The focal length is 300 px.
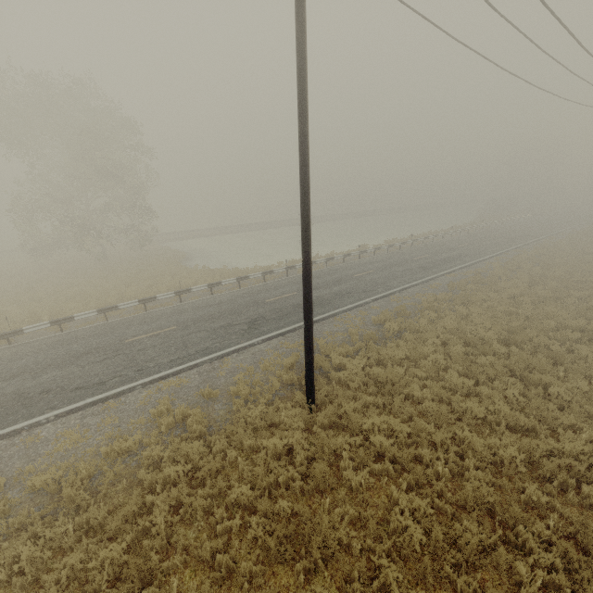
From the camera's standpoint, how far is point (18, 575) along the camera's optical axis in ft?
18.4

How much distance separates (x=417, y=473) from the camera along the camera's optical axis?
6824mm

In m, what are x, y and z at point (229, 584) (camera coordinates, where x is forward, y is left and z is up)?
(5.27, 1.19, -5.12)

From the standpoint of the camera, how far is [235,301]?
1770 cm

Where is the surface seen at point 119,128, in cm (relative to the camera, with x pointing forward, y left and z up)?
(2689, 1601, 1525)

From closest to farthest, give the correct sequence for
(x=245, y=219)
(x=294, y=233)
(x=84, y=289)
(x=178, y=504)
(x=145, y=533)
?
(x=145, y=533), (x=178, y=504), (x=84, y=289), (x=294, y=233), (x=245, y=219)

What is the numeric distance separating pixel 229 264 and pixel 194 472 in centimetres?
2417

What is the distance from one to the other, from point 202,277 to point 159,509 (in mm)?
18318

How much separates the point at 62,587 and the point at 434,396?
9.71 meters

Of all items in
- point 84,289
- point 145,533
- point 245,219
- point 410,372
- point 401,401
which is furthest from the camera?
point 245,219

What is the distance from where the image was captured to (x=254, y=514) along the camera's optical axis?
21.2 feet

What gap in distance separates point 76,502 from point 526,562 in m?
9.03

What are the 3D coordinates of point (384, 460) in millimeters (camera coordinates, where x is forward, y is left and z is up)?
(7344, -2192, -4051)

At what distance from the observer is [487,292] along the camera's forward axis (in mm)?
17906

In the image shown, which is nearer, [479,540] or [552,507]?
[479,540]

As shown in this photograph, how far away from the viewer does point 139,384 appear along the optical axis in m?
10.6

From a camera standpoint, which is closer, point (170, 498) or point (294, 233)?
point (170, 498)

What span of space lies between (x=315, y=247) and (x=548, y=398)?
29.9 m

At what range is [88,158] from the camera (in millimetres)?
24453

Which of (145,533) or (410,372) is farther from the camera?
(410,372)
